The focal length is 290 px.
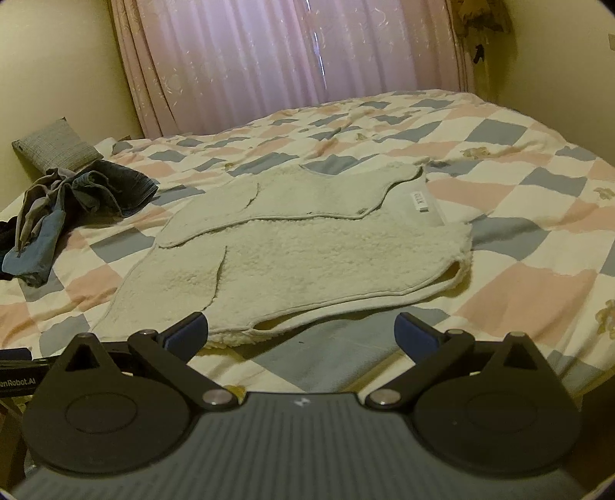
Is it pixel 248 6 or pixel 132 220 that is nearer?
pixel 132 220

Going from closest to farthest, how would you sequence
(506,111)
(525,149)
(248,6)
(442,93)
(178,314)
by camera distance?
(178,314)
(525,149)
(506,111)
(442,93)
(248,6)

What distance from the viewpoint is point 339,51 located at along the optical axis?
5.462ft

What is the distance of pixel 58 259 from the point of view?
523 millimetres

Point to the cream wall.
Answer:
(58, 69)

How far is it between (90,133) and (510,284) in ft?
7.021

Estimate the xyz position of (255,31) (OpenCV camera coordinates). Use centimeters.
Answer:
(-33.9, -151.9, 158.2)

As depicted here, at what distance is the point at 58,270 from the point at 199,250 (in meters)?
0.434

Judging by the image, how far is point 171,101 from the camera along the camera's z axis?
1845mm

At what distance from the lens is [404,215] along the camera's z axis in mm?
403

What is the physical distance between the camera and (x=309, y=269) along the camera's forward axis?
34.9 centimetres

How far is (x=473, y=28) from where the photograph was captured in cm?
132.8

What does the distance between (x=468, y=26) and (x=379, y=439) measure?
2.339m

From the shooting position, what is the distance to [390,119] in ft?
3.211

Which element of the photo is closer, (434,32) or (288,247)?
(288,247)

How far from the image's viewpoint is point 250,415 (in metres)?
0.052

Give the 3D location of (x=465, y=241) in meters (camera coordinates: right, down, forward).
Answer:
(0.179, -0.007, 0.282)

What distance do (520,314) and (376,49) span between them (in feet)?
6.727
